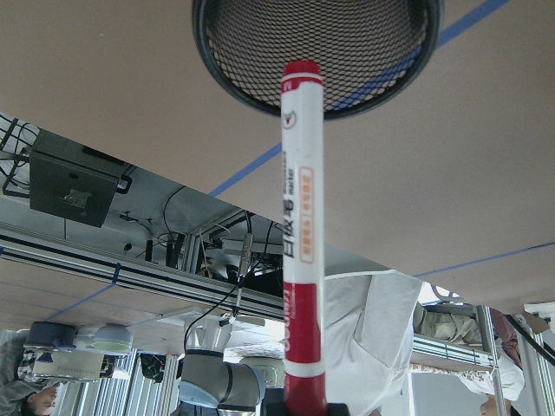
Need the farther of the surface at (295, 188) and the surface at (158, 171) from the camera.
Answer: The surface at (158, 171)
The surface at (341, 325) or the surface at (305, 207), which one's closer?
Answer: The surface at (305, 207)
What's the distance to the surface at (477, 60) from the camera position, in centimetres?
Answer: Approx. 29 cm
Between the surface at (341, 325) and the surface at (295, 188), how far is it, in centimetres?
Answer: Approx. 100 cm
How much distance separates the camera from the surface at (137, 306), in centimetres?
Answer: Approx. 129 cm
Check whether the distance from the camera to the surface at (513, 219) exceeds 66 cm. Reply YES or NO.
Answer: NO
